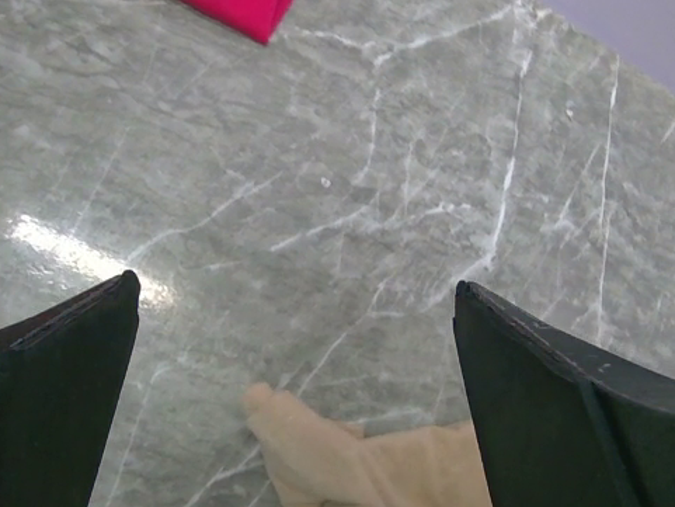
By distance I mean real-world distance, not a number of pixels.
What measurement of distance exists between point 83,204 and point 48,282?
5.4 cm

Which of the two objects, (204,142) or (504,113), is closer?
(204,142)

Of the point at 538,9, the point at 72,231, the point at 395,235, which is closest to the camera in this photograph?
the point at 72,231

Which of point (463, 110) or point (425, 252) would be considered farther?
point (463, 110)

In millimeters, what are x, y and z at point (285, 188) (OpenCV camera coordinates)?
(-37, -47, 393)

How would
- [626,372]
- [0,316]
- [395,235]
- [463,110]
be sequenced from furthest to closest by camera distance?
[463,110], [395,235], [0,316], [626,372]

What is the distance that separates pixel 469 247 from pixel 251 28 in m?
0.236

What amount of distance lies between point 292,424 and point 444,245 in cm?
17.6

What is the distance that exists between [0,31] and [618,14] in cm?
51.0

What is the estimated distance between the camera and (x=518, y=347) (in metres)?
0.104

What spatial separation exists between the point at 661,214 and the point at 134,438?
485mm

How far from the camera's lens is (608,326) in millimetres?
472

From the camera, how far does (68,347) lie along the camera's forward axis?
107 millimetres

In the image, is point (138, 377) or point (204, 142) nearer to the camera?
point (138, 377)

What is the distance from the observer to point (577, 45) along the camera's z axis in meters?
0.519

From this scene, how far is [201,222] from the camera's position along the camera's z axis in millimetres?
369

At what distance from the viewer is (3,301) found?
0.320 meters

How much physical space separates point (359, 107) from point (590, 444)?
0.376m

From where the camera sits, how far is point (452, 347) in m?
0.418

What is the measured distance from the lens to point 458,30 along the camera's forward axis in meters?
0.473

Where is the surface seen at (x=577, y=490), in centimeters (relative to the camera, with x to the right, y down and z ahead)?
(3.5, 3.4, 8.2)

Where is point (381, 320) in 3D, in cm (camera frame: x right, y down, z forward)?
(3.1, 4.8, 40.2)

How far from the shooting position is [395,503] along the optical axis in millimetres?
360
